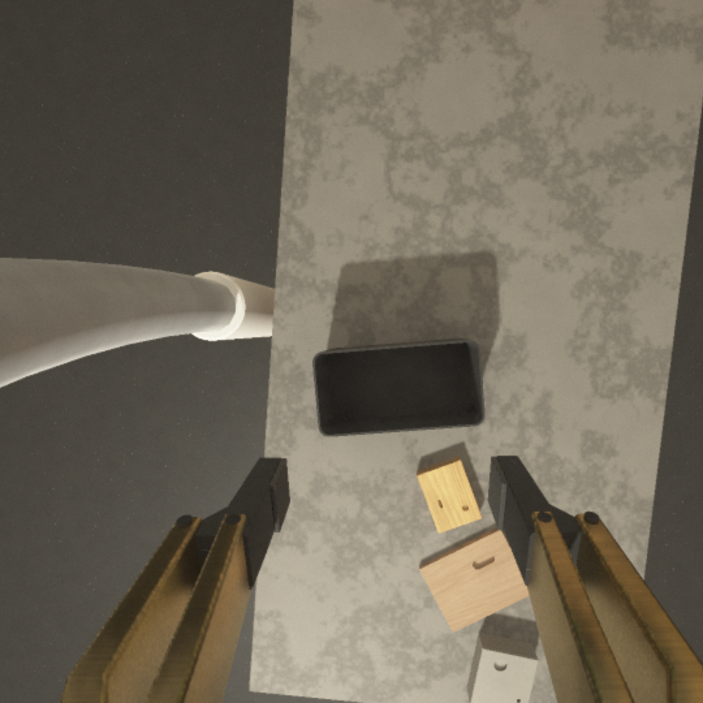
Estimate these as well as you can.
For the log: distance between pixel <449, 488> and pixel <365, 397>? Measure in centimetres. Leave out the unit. 16.5
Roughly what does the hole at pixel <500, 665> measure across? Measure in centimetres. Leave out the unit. 1.7
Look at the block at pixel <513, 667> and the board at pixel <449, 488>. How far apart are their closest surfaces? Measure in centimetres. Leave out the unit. 16.0
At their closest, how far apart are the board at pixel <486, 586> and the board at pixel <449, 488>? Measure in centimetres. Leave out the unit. 2.9
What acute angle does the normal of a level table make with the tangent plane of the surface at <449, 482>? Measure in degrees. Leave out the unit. 90
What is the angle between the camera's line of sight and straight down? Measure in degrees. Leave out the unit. 8
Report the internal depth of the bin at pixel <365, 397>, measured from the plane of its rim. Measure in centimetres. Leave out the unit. 7.8
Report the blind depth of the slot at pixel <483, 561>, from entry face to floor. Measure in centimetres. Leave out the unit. 0.6
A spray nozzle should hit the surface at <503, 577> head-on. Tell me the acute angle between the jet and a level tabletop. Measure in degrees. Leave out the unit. 90
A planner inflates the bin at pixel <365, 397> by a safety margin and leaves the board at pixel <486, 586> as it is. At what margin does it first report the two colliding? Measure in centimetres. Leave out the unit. 16.5
